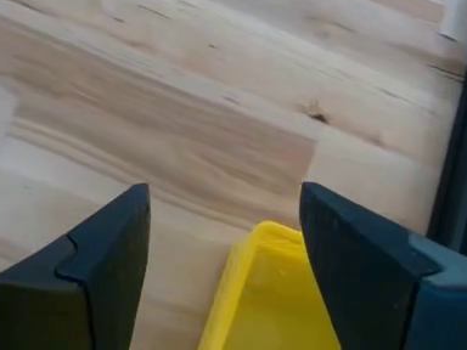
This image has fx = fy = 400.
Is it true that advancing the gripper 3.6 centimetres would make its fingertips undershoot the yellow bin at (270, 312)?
yes
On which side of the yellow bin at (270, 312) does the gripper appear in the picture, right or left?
left
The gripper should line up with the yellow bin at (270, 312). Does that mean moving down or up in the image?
down
